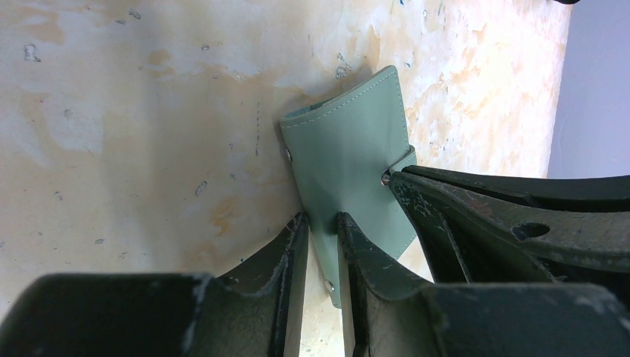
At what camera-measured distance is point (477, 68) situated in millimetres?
260

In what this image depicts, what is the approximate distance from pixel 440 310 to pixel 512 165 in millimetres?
395

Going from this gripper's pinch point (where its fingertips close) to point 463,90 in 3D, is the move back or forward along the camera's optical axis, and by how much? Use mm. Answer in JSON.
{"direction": "forward", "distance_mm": 101}

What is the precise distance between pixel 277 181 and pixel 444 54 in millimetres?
158

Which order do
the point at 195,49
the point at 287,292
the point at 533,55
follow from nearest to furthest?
the point at 287,292 < the point at 195,49 < the point at 533,55

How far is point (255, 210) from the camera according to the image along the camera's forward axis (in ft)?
0.444

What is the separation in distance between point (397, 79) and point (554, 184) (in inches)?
3.40

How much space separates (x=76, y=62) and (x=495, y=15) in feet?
0.988

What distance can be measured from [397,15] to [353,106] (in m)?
0.075

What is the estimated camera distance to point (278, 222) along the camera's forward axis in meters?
0.145

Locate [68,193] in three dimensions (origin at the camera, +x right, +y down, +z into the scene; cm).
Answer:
(-7.2, 0.4, 9.1)

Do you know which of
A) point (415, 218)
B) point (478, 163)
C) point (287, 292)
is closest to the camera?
point (287, 292)

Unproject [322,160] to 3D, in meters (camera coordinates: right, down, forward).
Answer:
(0.001, -0.008, 0.137)

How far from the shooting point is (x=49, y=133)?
0.086 metres

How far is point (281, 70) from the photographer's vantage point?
133mm

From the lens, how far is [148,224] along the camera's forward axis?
107 millimetres

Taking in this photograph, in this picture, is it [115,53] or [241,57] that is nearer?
[115,53]

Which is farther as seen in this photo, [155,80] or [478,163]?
[478,163]

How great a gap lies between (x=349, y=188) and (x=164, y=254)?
81mm

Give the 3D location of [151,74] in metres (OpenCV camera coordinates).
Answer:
(-0.053, -0.033, 0.101)

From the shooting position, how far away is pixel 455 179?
0.430 feet

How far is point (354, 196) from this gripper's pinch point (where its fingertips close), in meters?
0.020

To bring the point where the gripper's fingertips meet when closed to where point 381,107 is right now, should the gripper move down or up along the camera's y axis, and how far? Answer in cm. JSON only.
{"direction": "up", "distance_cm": 5.4}

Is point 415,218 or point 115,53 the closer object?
point 115,53

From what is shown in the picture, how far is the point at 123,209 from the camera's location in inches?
3.99

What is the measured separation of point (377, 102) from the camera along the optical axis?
6.05 inches

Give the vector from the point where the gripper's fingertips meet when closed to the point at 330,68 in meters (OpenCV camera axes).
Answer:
(0.005, -0.071, 0.003)
